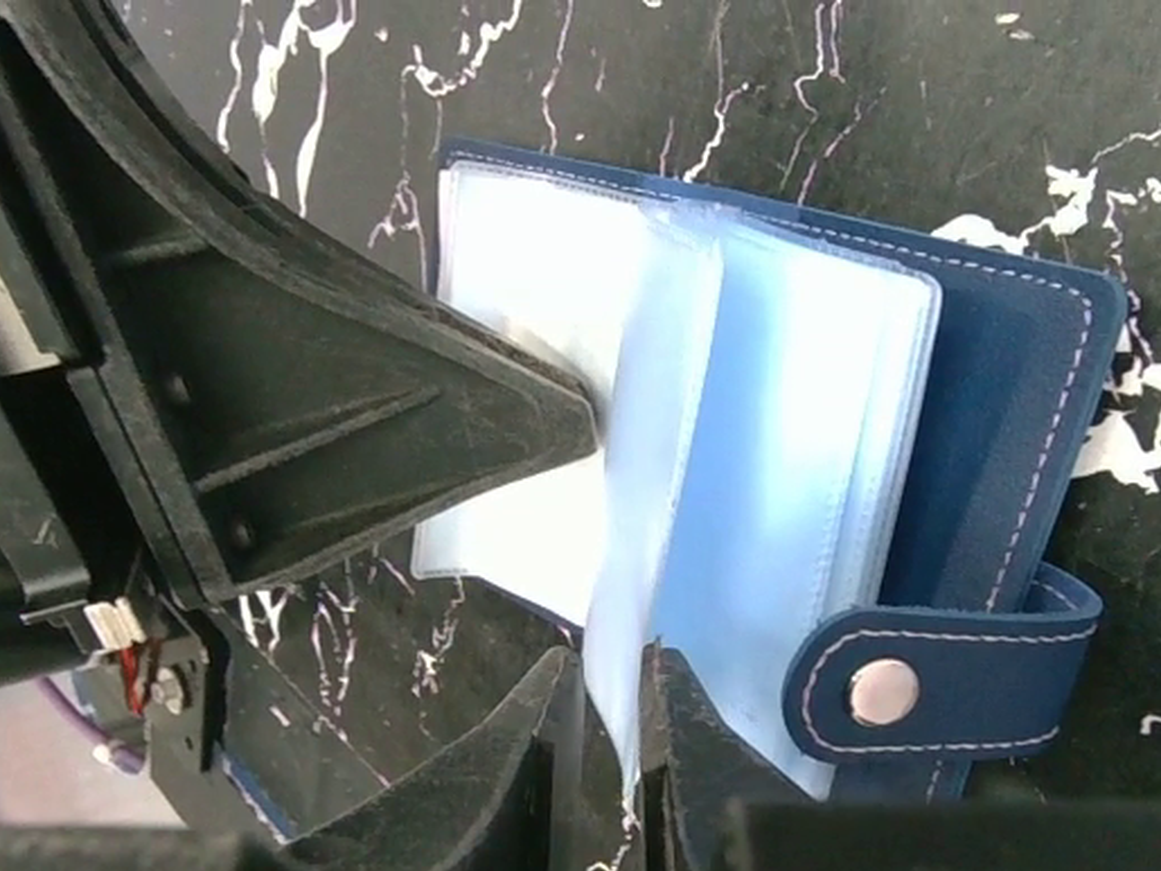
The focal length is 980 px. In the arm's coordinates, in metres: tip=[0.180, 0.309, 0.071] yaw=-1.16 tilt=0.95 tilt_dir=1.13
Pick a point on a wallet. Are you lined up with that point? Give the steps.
Wallet: at (837, 366)
Going straight down, the gripper lands at: (701, 633)
Offset right in the picture ≈ 0.024 m
Offset up in the picture ≈ 0.045 m
Picture right, in the arm's axes = (cos(yaw), sin(yaw)) = (cos(-1.16), sin(-1.16)) = (0.399, -0.917)
Picture up, in the arm's axes = (-sin(yaw), cos(yaw)) = (0.917, 0.399)
Move = offset right × picture right + offset up × picture up = 0.024 × (0.399, -0.917) + 0.045 × (0.917, 0.399) = (0.051, -0.004) m
New position = tip + move = (0.180, 0.309) + (0.051, -0.004) = (0.231, 0.305) m
Distance to move = √(0.051² + (-0.004)²) = 0.051 m
Lined up (within 0.02 m)? 0.051 ≥ 0.02, so no
